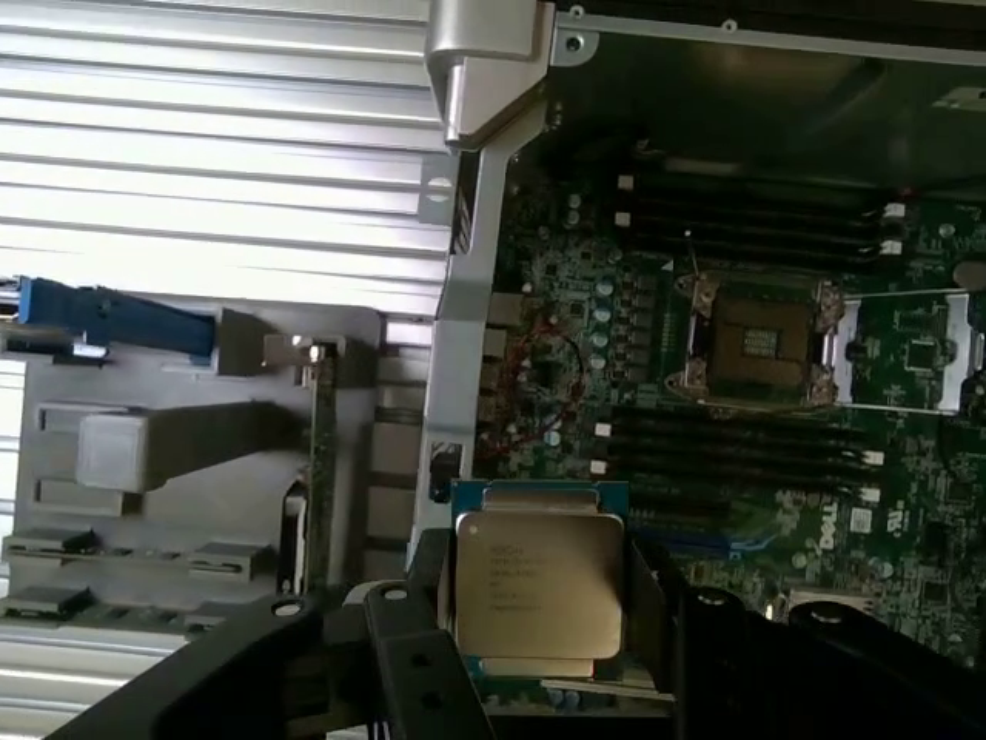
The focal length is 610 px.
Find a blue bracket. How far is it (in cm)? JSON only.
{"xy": [108, 316], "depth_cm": 24.4}
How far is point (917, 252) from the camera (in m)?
0.347
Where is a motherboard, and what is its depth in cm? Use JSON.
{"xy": [755, 353], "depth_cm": 34.4}
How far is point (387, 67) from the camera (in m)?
0.368
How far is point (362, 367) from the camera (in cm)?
36.7
